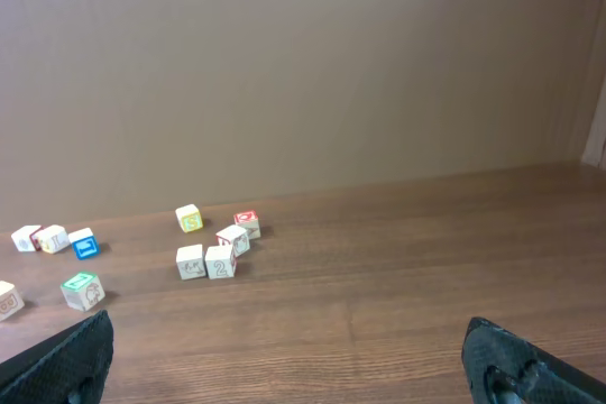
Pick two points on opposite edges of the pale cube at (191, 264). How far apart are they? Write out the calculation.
Physical span ≈ 4.0 cm
Endpoints: (188, 245), (193, 278)
Span in pixels = sqrt((193 - 188)^2 + (278 - 245)^2) = 33 px
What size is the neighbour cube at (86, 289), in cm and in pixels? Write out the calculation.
Physical span ≈ 4.1 cm
Endpoints: (66, 300), (100, 283)
Span in pixels = sqrt((100 - 66)^2 + (300 - 283)^2) = 38 px
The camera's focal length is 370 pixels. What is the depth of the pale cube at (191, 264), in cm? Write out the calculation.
Distance = focal length * physical span / span in pixels = 370 * 4.0 / 33 = 44.8 cm
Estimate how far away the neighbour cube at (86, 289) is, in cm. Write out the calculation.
Distance = focal length * physical span / span in pixels = 370 * 4.1 / 38 = 39.9 cm
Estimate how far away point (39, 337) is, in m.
0.382
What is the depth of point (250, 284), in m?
0.427
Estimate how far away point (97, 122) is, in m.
0.576
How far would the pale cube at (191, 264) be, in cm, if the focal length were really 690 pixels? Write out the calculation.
Distance = focal length * physical span / span in pixels = 690 * 4.0 / 33 = 83.6 cm
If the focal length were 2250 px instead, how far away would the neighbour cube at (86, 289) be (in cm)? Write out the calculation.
Distance = focal length * physical span / span in pixels = 2250 * 4.1 / 38 = 242.8 cm
